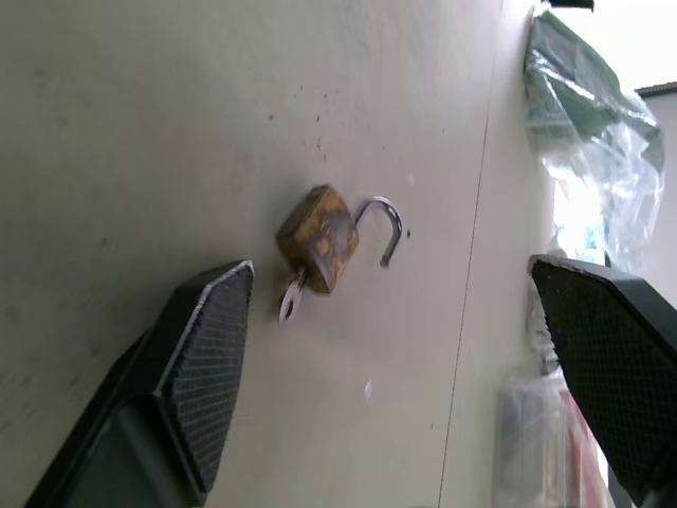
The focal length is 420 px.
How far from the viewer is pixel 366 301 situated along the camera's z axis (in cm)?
16.1

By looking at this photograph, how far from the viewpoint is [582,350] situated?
79mm

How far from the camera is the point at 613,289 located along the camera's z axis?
0.232 feet

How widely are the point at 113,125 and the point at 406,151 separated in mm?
135

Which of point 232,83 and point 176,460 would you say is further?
point 232,83

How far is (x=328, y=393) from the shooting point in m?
0.140

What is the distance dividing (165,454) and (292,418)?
64mm

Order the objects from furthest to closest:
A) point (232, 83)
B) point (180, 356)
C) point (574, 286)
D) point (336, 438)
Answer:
point (336, 438), point (232, 83), point (574, 286), point (180, 356)

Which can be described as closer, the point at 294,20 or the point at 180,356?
the point at 180,356

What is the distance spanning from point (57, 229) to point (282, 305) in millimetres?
59

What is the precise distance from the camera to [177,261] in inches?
3.60

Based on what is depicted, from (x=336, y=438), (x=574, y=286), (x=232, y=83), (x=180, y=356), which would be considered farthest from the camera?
(x=336, y=438)

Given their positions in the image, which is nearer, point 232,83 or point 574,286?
point 574,286

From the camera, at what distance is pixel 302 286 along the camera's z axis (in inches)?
4.82

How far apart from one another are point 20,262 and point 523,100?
432mm

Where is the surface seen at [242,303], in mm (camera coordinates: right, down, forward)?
(-20, 11, 91)

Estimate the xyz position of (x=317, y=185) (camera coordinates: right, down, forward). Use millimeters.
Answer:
(-6, -22, 135)

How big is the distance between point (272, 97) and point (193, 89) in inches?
1.08

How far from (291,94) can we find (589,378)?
106 millimetres

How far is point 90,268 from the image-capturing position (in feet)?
0.251

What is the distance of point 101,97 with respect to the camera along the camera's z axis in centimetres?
7.9

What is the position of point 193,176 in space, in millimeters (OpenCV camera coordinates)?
(-33, -18, 96)

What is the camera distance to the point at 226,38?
10.5 centimetres
